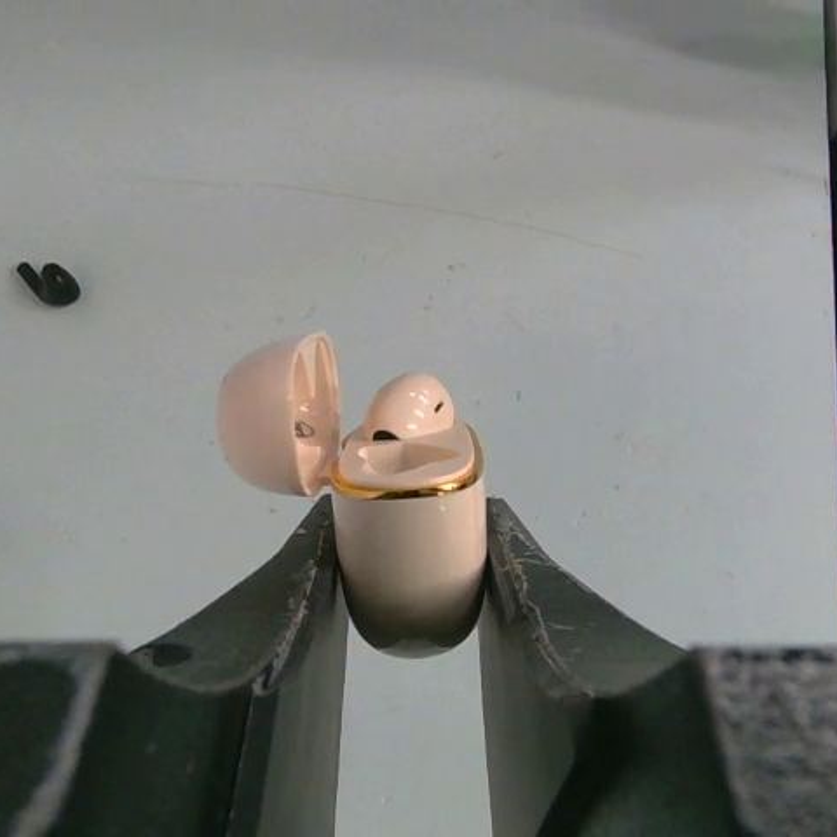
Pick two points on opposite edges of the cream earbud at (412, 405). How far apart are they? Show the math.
Physical span ~ 1.5 cm
Endpoints: (366, 409), (451, 402)
Span in the image = sqrt((451 - 366)**2 + (409 - 402)**2) = 85 px
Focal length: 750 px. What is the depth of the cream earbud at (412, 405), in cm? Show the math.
Distance from the camera = focal length * physical span / span in the image = 750 * 1.5 / 85 = 13.2 cm
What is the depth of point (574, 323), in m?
0.342
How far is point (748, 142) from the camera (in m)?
0.394
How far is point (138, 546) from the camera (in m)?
0.286
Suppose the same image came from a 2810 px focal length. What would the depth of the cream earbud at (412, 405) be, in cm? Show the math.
Distance from the camera = focal length * physical span / span in the image = 2810 * 1.5 / 85 = 49.6 cm
